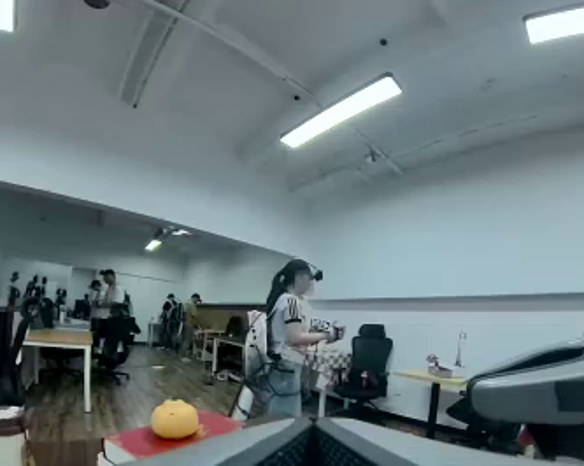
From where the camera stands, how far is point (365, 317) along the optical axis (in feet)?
10.743

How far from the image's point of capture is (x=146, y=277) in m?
5.881

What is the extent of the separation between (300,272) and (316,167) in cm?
236.9

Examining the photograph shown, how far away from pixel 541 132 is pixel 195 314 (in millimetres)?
6787

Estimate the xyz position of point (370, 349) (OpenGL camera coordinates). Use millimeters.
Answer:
(970, -1418, -2930)

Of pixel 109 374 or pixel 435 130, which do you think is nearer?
pixel 435 130

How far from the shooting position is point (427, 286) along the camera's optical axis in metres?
2.775

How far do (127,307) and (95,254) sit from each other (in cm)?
260.7

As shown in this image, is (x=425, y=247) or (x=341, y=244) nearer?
(x=425, y=247)

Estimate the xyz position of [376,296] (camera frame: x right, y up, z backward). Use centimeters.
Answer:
(107.3, -79.5, -318.0)

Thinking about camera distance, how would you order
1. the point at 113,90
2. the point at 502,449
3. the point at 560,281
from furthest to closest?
the point at 113,90, the point at 560,281, the point at 502,449

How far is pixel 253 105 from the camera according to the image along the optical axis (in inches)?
119.37

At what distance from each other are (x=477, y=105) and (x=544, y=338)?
240.4cm

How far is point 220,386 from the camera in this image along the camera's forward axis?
3727 mm

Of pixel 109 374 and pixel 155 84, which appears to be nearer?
pixel 155 84

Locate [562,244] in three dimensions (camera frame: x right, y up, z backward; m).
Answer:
(2.632, 0.040, -1.879)

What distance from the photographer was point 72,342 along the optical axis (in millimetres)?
2152

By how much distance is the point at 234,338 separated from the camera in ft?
15.212

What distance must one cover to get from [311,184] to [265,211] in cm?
80.4

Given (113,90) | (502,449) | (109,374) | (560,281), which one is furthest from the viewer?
(109,374)

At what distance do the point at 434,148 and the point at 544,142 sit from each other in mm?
1270

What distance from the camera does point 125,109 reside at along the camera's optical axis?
2772 mm

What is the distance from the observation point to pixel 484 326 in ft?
7.342
